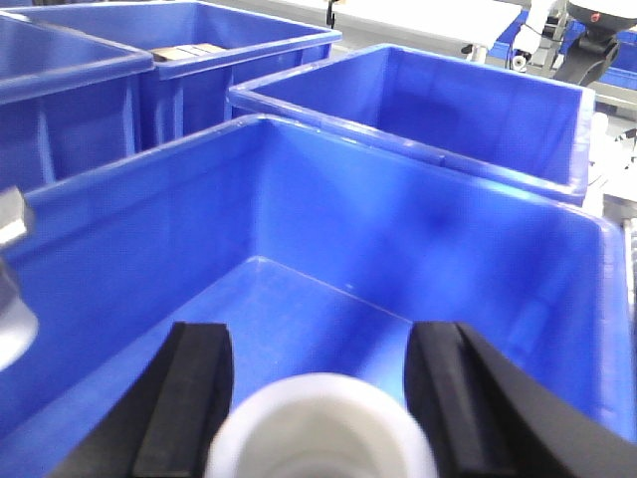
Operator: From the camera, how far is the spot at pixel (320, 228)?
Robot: 18.6 inches
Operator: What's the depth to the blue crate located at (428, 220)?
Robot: 16.5 inches
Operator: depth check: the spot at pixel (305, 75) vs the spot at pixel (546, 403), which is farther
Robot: the spot at pixel (305, 75)
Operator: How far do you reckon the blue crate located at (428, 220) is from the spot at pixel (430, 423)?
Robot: 13.3 inches
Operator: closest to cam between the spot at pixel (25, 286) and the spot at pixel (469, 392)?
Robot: the spot at pixel (469, 392)
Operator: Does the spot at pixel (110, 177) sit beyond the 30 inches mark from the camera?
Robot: no
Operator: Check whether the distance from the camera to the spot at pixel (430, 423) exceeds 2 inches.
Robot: yes
